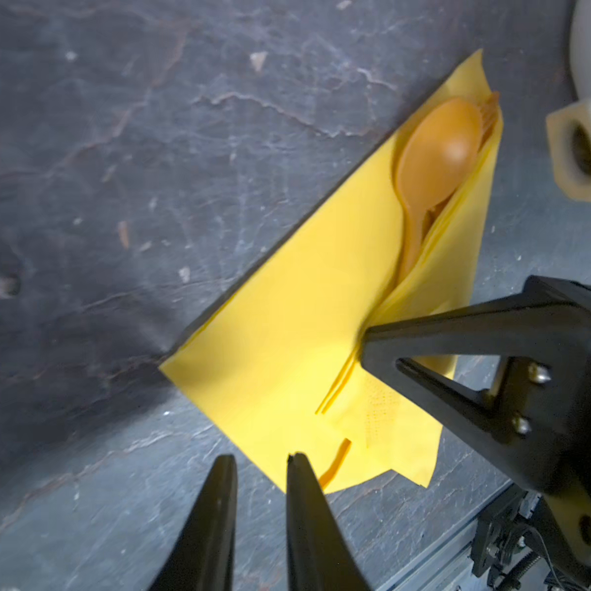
Wrist image vertical direction from the tool axis for the round spoon bowl at pixel (441, 148) - up
depth at the round spoon bowl at pixel (441, 148) - 5.6 inches
the round spoon bowl at pixel (441, 148) offset from gripper (L/R) - right: 3.2 inches
